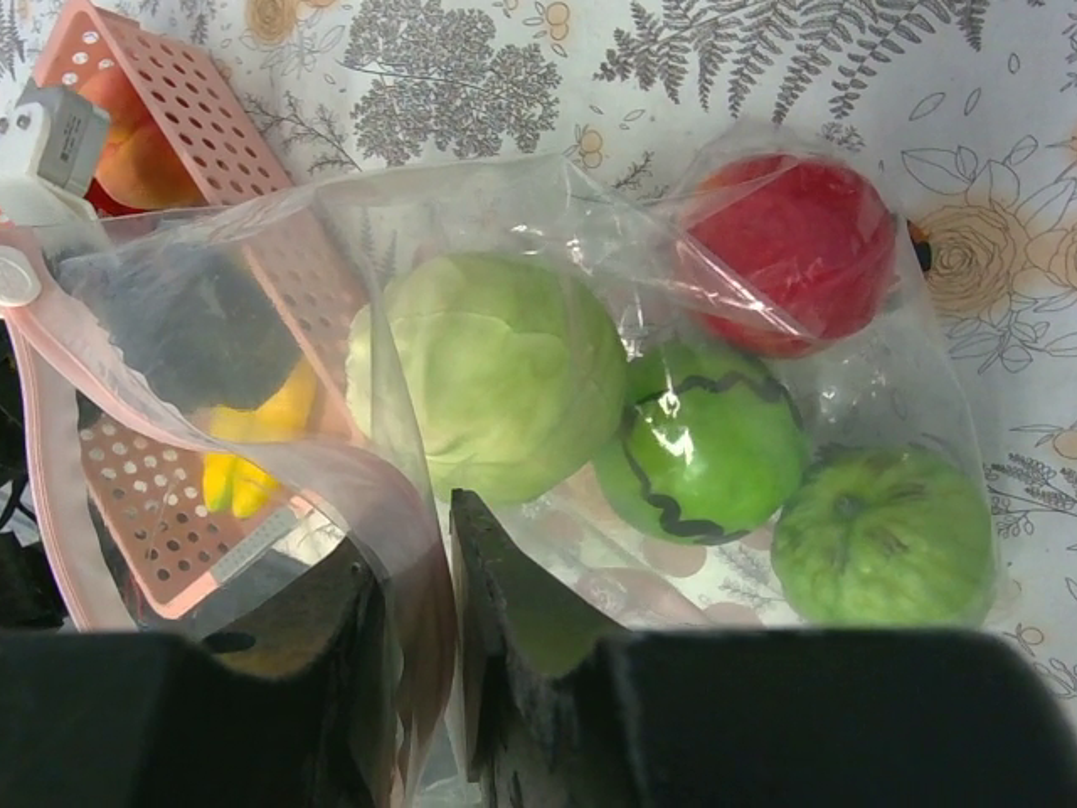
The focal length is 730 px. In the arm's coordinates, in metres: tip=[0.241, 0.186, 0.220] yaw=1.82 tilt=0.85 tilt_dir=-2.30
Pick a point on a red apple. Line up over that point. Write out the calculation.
Red apple: pixel (800, 231)
Going straight down, the gripper lands at: (638, 398)
Error right in the picture ≈ 0.046 m
Error up in the picture ≈ 0.058 m
Picture right, in the arm's axes = (cos(yaw), sin(yaw)) = (cos(1.82), sin(1.82)) = (-0.247, 0.969)
Picture up, in the arm's axes = (-sin(yaw), cos(yaw)) = (-0.969, -0.247)
Move = error right × picture right + error up × picture up = 0.046 × (-0.247, 0.969) + 0.058 × (-0.969, -0.247) = (-0.068, 0.030) m
Goal = tip + move = (0.241, 0.186) + (-0.068, 0.030) = (0.173, 0.216) m
Distance to move = √((-0.068)² + 0.030²) = 0.074 m
Already lined up (within 0.02 m)? 0.074 ≥ 0.02, so no
